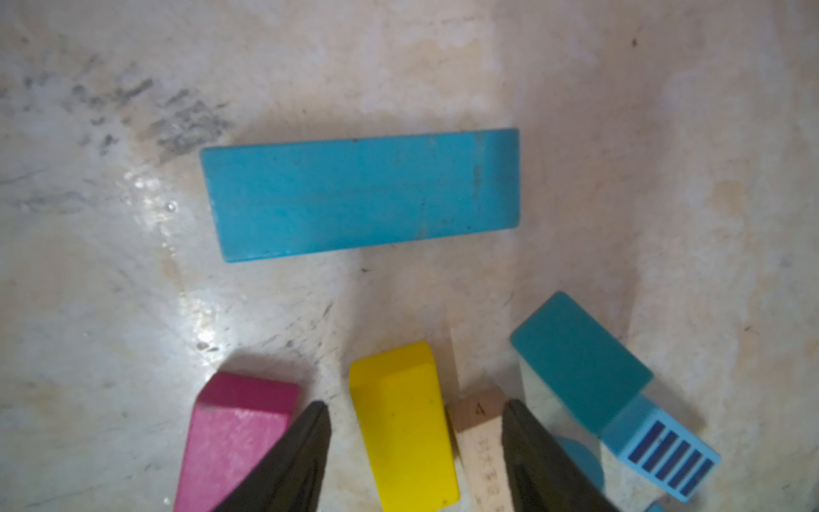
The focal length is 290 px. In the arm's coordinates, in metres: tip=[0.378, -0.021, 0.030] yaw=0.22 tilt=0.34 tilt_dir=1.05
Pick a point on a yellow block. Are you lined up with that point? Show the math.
Yellow block: at (393, 379)
Going straight down, the gripper lands at: (411, 407)
Gap right in the picture ≈ -0.006 m
Gap up in the picture ≈ 0.011 m
Picture right, in the arm's axes = (cos(yaw), sin(yaw)) = (cos(0.22), sin(0.22)) = (0.976, 0.218)
Picture up, in the arm's axes = (-sin(yaw), cos(yaw)) = (-0.218, 0.976)
Move = gap right × picture right + gap up × picture up = -0.006 × (0.976, 0.218) + 0.011 × (-0.218, 0.976) = (-0.008, 0.009) m
Target = tip + move = (0.378, -0.021) + (-0.008, 0.009) = (0.370, -0.012) m
Distance to move = √((-0.008)² + 0.009²) = 0.012 m
Lined up (within 0.02 m)? 0.012 < 0.02, so yes
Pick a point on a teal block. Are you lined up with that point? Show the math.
Teal block: at (300, 198)
Going straight down, the gripper lands at: (411, 407)
Gap right in the picture ≈ -0.031 m
Gap up in the picture ≈ 0.066 m
Picture right, in the arm's axes = (cos(yaw), sin(yaw)) = (cos(0.22), sin(0.22)) = (0.976, 0.218)
Picture up, in the arm's axes = (-sin(yaw), cos(yaw)) = (-0.218, 0.976)
Move = gap right × picture right + gap up × picture up = -0.031 × (0.976, 0.218) + 0.066 × (-0.218, 0.976) = (-0.045, 0.058) m
Target = tip + move = (0.378, -0.021) + (-0.045, 0.058) = (0.333, 0.037) m
Distance to move = √((-0.045)² + 0.058²) = 0.073 m
Lined up (within 0.02 m)? 0.073 ≥ 0.02, so no
